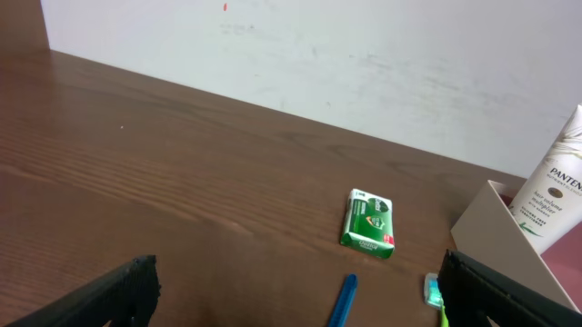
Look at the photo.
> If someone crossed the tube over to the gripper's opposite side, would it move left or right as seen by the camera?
left
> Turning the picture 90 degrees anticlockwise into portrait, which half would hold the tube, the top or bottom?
top
